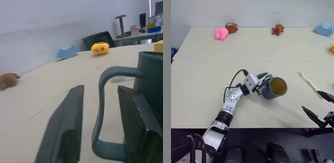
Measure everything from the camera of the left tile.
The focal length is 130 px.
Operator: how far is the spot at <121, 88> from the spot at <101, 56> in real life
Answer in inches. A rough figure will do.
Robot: Approx. 23 inches
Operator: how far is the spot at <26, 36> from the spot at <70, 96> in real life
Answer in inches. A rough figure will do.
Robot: Approx. 31 inches
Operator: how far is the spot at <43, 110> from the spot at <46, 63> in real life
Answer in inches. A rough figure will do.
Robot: Approx. 23 inches
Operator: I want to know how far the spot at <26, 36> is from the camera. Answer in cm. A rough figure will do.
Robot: Approx. 75 centimeters
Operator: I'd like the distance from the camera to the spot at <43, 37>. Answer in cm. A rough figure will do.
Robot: Approx. 82 centimeters
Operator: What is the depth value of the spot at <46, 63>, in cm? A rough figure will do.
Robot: Approx. 84 centimeters
